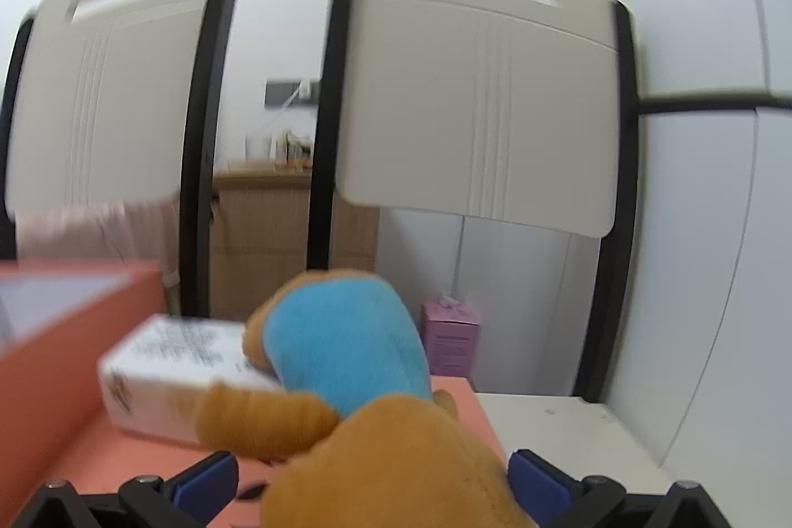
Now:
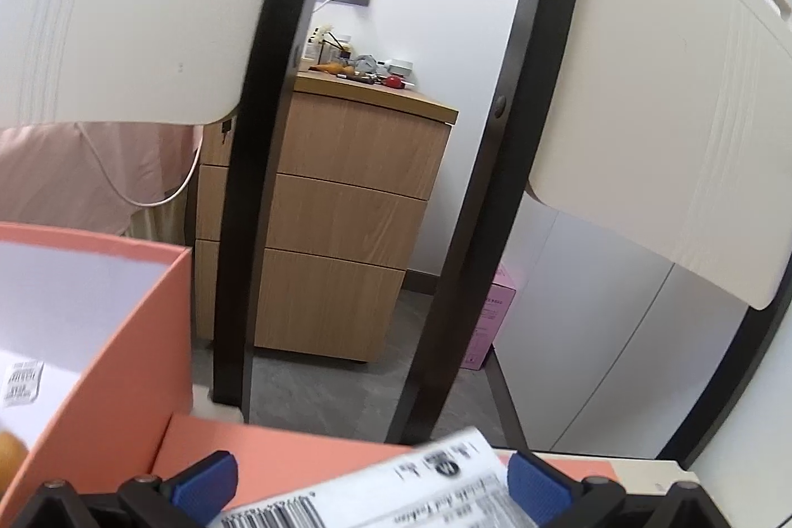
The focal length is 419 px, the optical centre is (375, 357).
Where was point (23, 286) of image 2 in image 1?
[69, 302]
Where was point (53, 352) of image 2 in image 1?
hidden
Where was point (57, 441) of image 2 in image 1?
[86, 312]
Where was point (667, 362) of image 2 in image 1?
[576, 328]
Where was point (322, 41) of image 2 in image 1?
[287, 143]
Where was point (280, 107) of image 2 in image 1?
[204, 184]
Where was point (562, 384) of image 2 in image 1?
[515, 387]
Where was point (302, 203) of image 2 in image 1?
[277, 273]
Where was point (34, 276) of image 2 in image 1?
[77, 294]
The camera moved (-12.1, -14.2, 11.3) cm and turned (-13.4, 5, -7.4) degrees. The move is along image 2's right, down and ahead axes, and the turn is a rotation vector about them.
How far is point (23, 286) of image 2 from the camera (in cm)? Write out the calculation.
Match in image 1: (69, 302)
Lens distortion: too large to triangulate
Depth by eye: about 20.4 cm
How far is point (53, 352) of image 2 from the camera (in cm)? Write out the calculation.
Match in image 1: hidden, so can't triangulate
Depth by eye: about 23.9 cm
